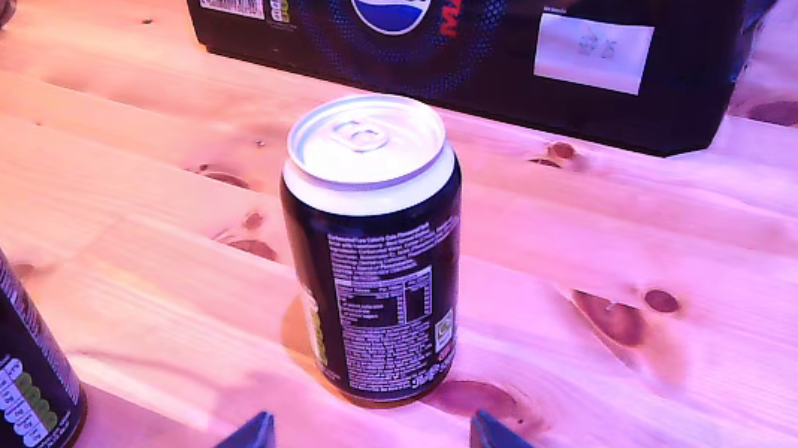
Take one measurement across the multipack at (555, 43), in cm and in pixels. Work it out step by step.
Physical span ≈ 38.0 cm
Endpoints: (202, 43), (750, 43)
Span in pixels = 750 - 202 = 548 px
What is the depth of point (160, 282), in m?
0.35
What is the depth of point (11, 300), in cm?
24.3
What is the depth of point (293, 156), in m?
0.23
